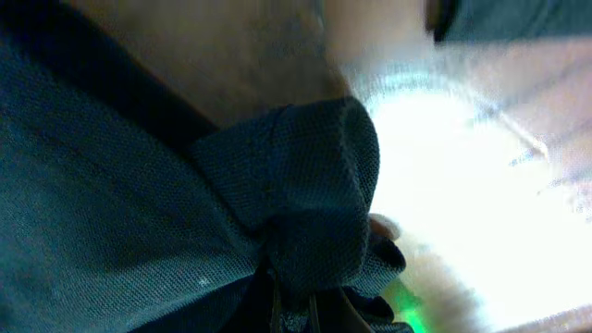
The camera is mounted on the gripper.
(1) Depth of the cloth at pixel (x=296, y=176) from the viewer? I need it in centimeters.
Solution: Approximately 7.0 cm.
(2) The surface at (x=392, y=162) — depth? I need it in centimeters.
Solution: Approximately 8.4 cm.
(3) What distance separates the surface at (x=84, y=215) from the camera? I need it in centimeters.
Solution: Approximately 8.5 cm.
